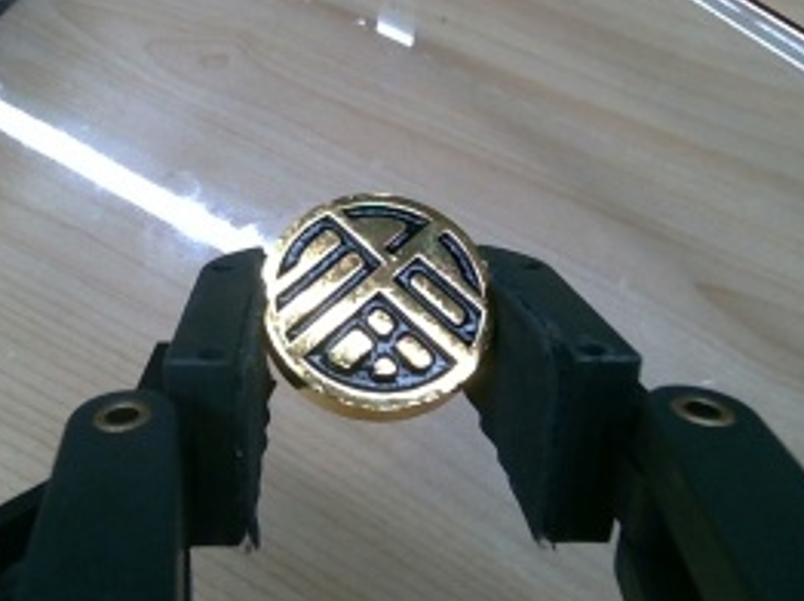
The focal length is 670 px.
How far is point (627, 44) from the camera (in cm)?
21.9
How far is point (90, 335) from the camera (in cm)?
17.3
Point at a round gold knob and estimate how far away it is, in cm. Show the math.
Location: (372, 268)
Edges: (377, 194), (377, 418)
Size in pixels = 418 - 194 = 224 px
Actual size ≈ 3.2 cm
Distance = focal length · actual size / size in pixels = 670 · 3.2 / 224 = 9.6 cm
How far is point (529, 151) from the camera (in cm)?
19.9
